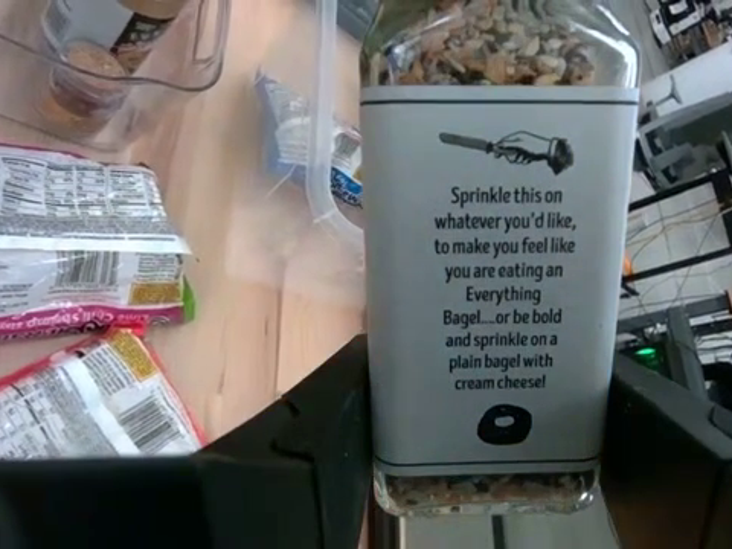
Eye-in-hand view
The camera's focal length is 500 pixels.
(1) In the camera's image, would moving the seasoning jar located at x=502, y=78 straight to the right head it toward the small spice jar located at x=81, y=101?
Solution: no
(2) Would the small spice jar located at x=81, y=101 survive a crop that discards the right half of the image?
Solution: yes
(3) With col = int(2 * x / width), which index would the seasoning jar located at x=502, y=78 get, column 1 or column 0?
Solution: column 1
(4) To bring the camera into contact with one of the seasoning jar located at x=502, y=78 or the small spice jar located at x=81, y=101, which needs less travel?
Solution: the seasoning jar
